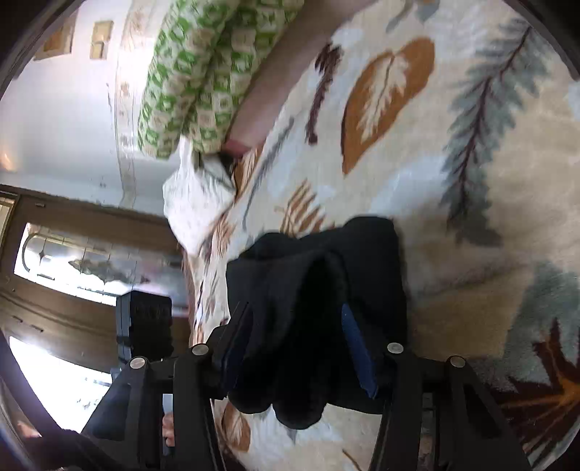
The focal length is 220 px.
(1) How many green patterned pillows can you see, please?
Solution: There is one green patterned pillow.
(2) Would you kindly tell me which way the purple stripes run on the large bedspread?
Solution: It has a leaf print, not purple stripes.
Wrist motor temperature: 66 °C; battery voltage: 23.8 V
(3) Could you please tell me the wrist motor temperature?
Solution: The wrist motor temperature is 66 °C.
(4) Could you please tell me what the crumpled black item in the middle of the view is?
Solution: A piece of black cloth
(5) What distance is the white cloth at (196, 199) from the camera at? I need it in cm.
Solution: 55.1
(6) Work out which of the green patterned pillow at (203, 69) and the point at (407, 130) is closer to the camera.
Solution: point at (407, 130)
